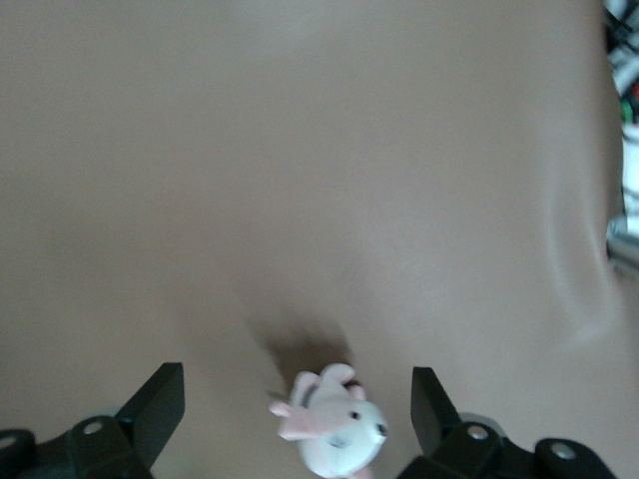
**Question:** Is the spot at (74, 382) less than 1 metre from the camera? (Y/N)
**Answer:** Y

**Question:** How far is the spot at (295, 246) from me, looking through this camera? [meters] Digits only.
**Answer:** 0.543

**Question:** How far does the spot at (464, 422) lie from the point of view of this shot? [meters] Digits only.
**Answer:** 0.112

**Question:** Distance of the spot at (275, 142) from the lens? [meters] Digits only.
**Answer:** 0.496

**Question:** Estimate the distance from the camera to the spot at (188, 434). [meters] Digits only.
**Answer:** 0.639

**Question:** Depth estimate for the spot at (214, 44), please. [meters] Digits only.
**Answer:** 0.458

**Question:** Give me the direct distance from the spot at (464, 422) to the spot at (214, 44). [meters] Digits only.
**Answer:** 0.482

